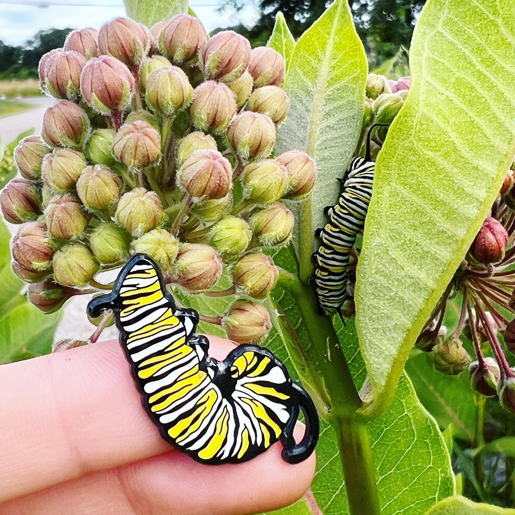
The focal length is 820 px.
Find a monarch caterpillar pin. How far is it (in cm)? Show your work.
Pixel: (203, 380)
Opposite edges: (107, 294), (298, 462)
Size in pixels = √((298 − 107)² + (462 − 294)²) = 254 px
True size ≈ 3.7 cm
Depth = focal length × true size / size in pixels = 820 × 3.7 / 254 = 11.9 cm
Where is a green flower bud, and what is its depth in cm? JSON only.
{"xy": [206, 174], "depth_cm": 11.3}
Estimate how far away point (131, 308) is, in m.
0.116
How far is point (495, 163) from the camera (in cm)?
10.8
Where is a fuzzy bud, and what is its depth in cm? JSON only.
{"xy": [106, 85], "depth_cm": 11.6}
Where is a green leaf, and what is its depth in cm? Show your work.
Pixel: (281, 38)
Opposite edges: (277, 12), (287, 67)
Size in pixels = √((287 − 277)² + (67 − 12)²) = 56 px
True size ≈ 1.0 cm
Depth = focal length × true size / size in pixels = 820 × 1.0 / 56 = 14.6 cm
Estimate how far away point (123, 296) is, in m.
0.115
